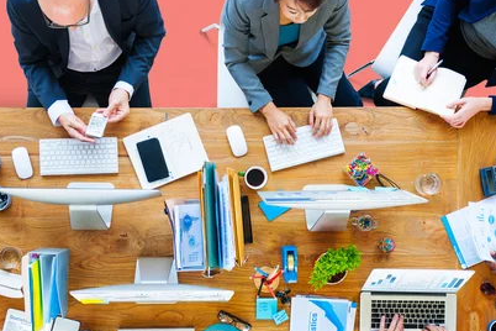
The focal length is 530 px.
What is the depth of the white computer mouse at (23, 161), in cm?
195.3
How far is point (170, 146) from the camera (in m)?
1.98
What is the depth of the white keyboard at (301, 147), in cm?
199.2
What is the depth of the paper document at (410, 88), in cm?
201.6
